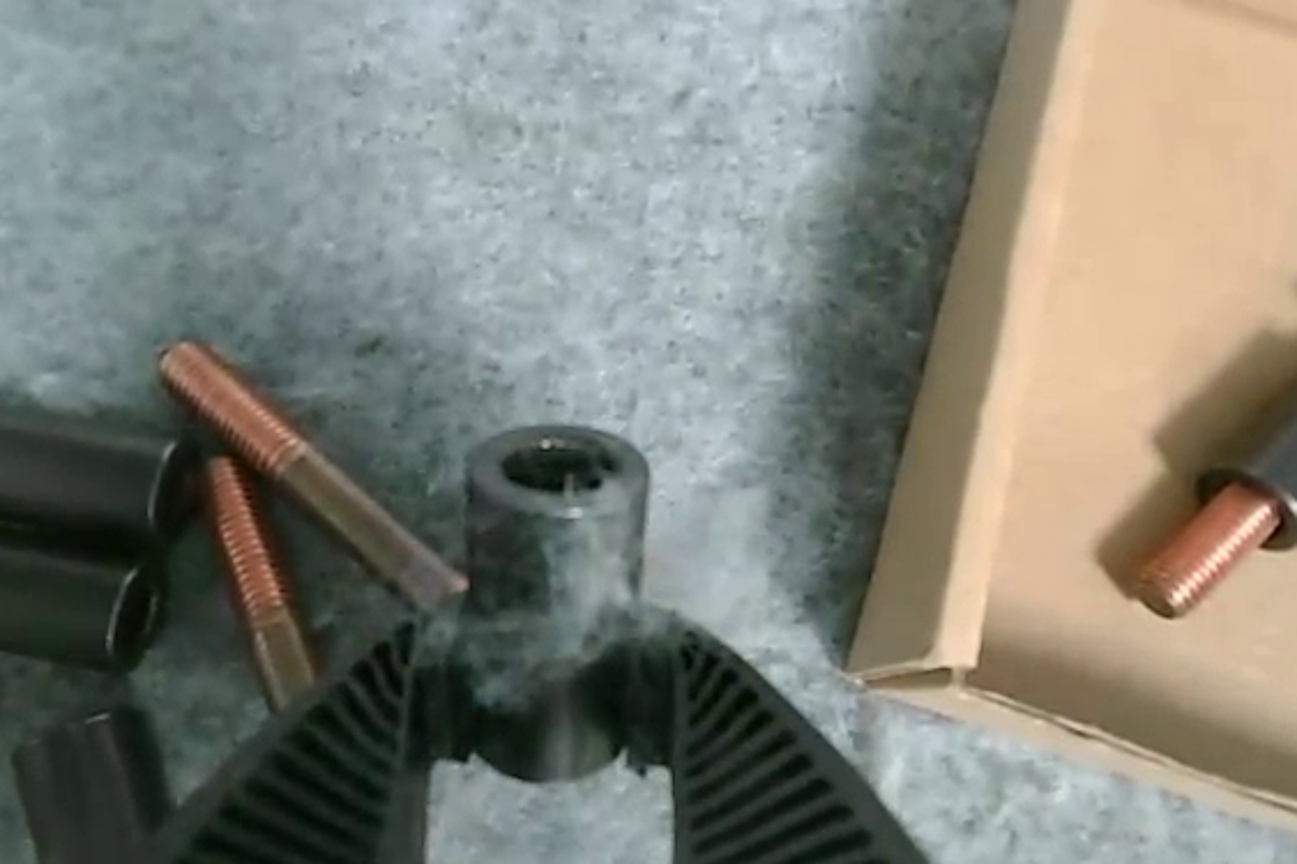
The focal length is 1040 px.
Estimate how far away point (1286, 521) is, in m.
0.166
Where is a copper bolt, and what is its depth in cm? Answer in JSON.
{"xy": [1240, 514], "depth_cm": 16.6}
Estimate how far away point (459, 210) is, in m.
0.184
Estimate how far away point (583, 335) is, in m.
0.180
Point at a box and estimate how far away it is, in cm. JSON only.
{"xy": [1132, 305], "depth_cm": 18.6}
